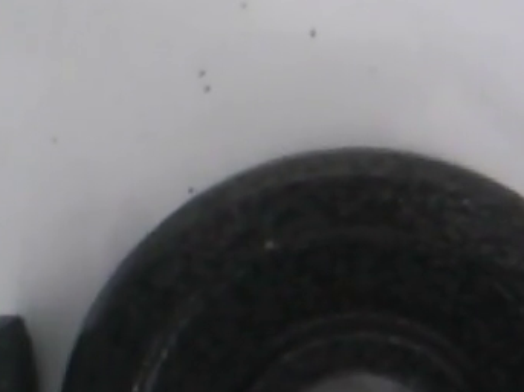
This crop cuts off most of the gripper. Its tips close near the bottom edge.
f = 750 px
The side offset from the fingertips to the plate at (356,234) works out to 0.1 cm right.
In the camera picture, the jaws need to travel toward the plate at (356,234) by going up.
